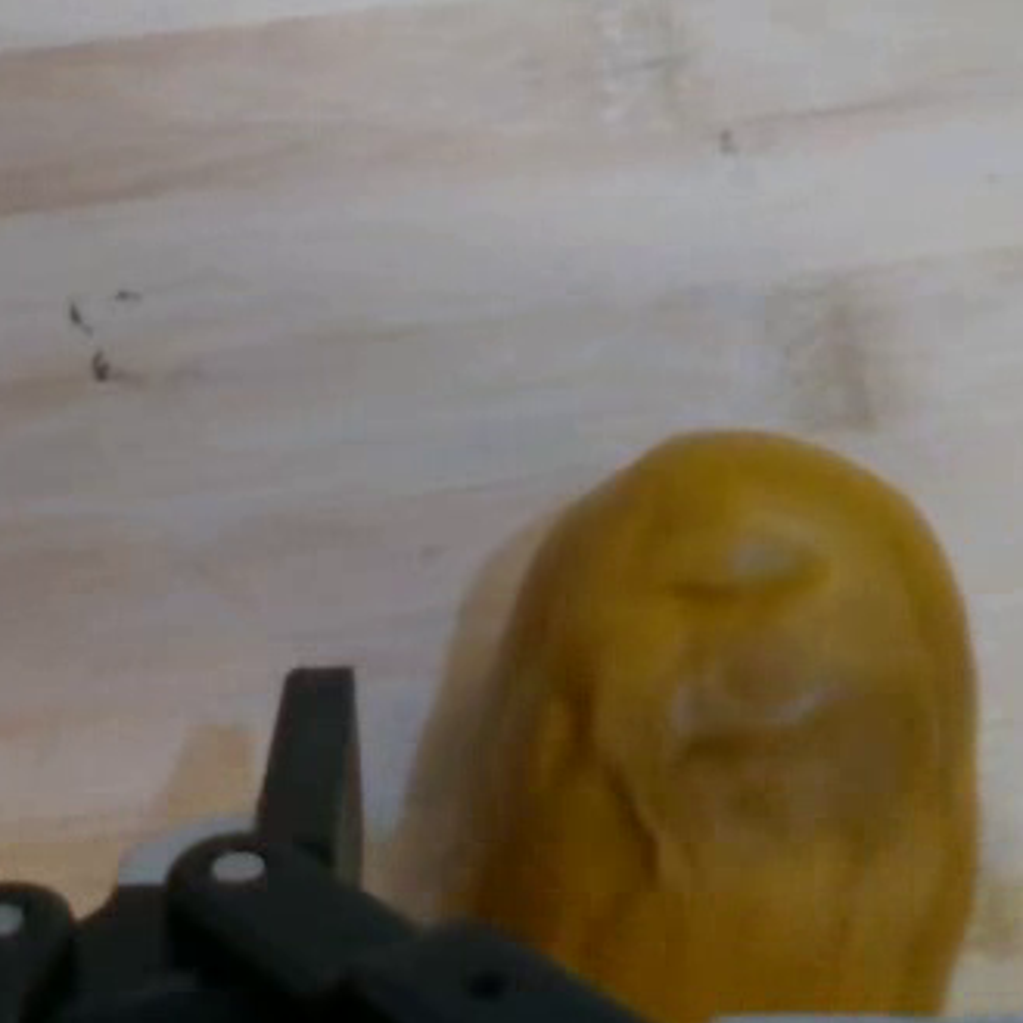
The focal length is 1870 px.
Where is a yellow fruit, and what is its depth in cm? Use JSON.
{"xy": [732, 797], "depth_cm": 19.7}
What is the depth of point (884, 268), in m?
0.271
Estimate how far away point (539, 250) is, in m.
0.269
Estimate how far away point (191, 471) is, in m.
0.259
